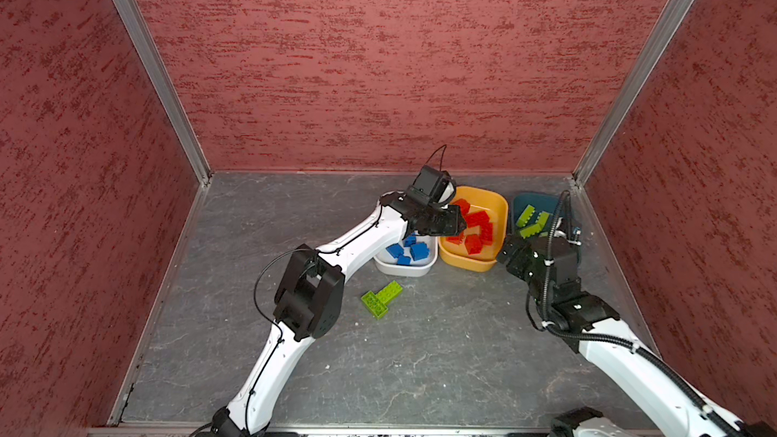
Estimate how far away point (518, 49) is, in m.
0.953
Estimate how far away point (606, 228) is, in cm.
116.2
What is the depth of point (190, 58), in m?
0.980
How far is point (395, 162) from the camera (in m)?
1.237
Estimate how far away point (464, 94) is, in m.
1.045
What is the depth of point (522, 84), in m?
1.027
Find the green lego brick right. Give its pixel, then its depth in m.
(542, 222), 1.088 m
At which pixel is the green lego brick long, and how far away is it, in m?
(389, 293), 0.963 m
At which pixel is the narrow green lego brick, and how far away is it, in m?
(374, 304), 0.942 m
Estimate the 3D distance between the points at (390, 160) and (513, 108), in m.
0.388
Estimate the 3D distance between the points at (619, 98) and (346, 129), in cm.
73.8
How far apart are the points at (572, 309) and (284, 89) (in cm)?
83.6
